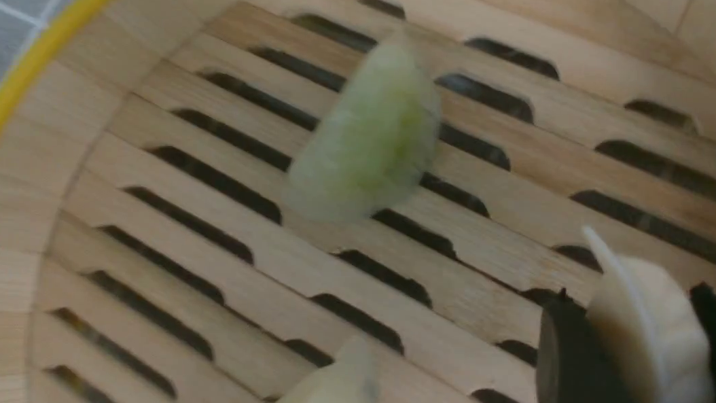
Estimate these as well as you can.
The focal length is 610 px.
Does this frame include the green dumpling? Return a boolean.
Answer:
true
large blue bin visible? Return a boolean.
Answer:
false
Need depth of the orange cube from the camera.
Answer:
not found
